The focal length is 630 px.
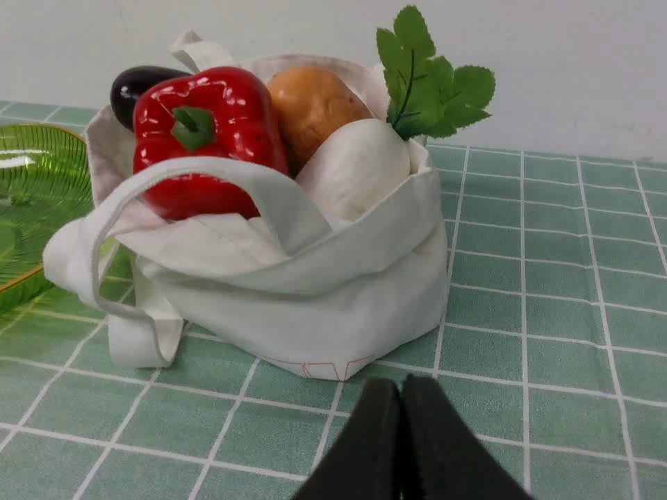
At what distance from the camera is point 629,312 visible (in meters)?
0.379

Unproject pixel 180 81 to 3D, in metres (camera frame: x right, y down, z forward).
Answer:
(-0.077, -0.086, 0.326)

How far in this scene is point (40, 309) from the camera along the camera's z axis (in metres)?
0.361

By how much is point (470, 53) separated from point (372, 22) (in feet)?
0.282

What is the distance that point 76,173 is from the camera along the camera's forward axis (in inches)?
18.37

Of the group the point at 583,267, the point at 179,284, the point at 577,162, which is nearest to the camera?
the point at 179,284

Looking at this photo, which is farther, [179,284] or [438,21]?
[438,21]

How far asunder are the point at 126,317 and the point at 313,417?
99 millimetres

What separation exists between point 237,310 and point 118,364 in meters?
0.066

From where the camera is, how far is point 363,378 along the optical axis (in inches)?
12.86

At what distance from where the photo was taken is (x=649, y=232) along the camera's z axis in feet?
1.495

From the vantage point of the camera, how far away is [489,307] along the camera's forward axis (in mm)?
377

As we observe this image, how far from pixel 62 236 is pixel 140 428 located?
99mm

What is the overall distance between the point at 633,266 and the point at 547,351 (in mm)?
121

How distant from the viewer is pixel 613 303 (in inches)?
15.21

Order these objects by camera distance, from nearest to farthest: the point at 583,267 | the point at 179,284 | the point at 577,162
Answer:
the point at 179,284, the point at 583,267, the point at 577,162

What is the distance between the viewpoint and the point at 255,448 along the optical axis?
0.952ft

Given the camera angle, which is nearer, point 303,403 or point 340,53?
point 303,403

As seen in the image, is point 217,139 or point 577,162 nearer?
point 217,139

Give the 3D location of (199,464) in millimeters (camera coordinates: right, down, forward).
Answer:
(-59, 95, 282)

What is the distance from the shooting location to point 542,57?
51.3 centimetres

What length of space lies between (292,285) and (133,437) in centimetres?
10.0

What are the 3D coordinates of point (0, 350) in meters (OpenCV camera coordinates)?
(-0.170, 0.052, 0.333)
